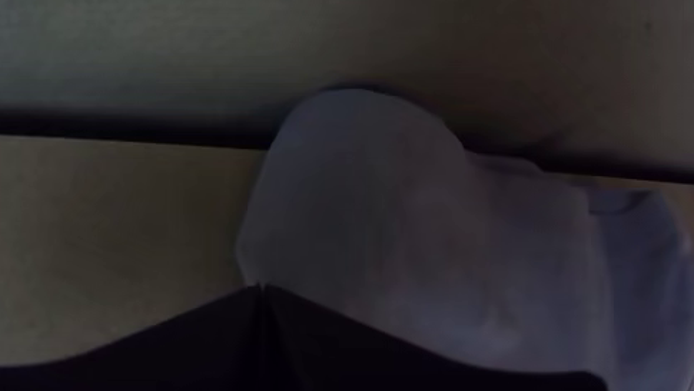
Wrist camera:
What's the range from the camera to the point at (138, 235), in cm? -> Roughly 12.5 cm.
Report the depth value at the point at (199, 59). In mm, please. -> Roughly 134 mm.
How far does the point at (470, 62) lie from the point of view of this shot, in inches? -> Roughly 5.9 in.
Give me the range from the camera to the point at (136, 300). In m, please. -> Roughly 0.119 m.
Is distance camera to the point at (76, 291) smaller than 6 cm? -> No.
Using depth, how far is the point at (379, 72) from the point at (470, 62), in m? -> Roughly 0.029 m.
